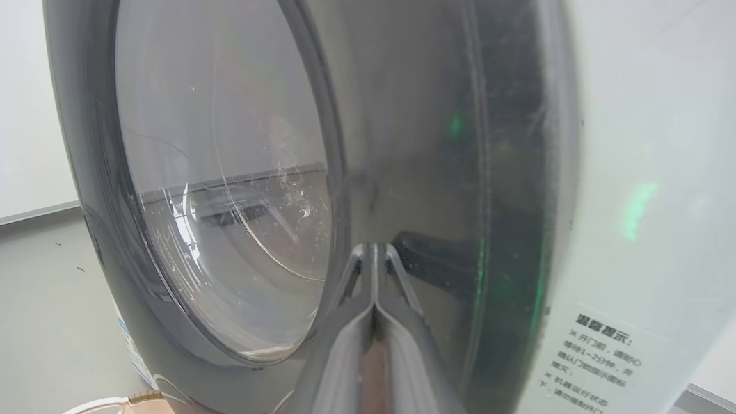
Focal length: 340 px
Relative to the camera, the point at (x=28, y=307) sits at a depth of 61.5 cm.
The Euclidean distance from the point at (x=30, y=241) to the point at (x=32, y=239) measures 0.8 cm.
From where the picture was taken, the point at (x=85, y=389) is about 50.2 cm away.
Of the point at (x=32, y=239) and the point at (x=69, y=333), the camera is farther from the point at (x=32, y=239).
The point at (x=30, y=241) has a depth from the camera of 78.9 cm.
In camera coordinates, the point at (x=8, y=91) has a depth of 73.4 cm.
